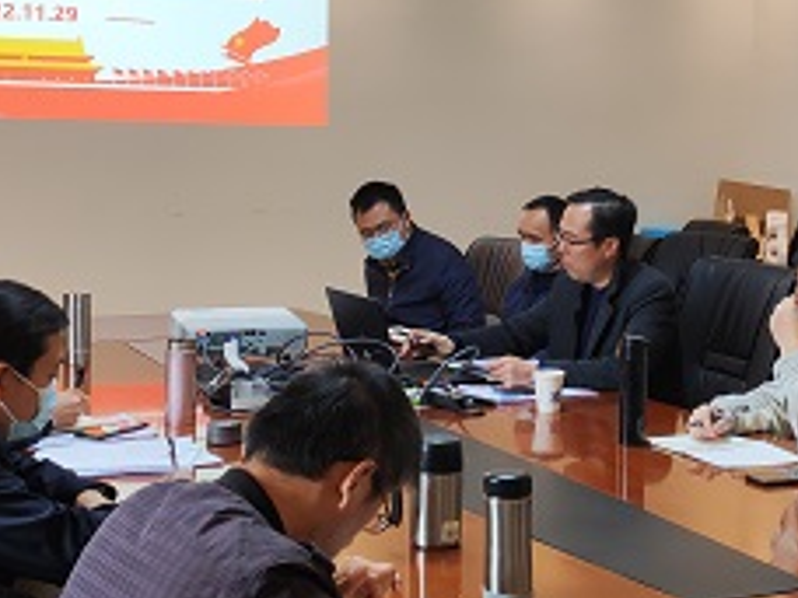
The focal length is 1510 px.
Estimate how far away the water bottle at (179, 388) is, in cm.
333.0
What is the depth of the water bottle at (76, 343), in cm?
422.9
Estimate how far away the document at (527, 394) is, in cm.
393.9
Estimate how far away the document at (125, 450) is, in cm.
312.0
